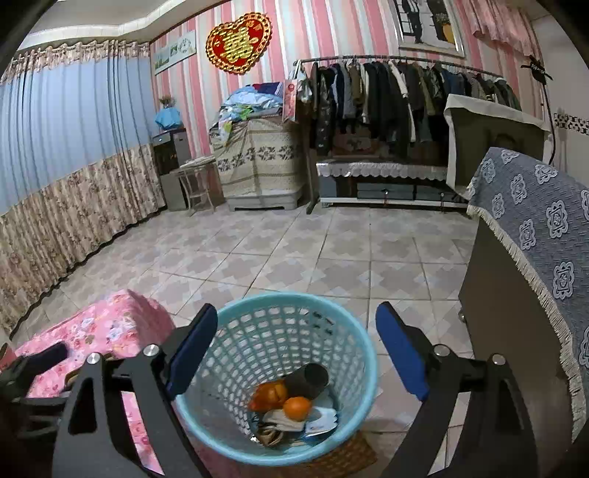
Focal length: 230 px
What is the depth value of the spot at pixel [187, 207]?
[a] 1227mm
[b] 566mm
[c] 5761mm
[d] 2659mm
d
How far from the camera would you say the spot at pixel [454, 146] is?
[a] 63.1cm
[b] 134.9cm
b
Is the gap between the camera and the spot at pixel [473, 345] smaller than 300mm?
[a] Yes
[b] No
b
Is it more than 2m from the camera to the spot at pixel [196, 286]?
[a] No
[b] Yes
a
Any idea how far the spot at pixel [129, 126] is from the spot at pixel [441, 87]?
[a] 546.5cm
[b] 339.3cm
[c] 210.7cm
b
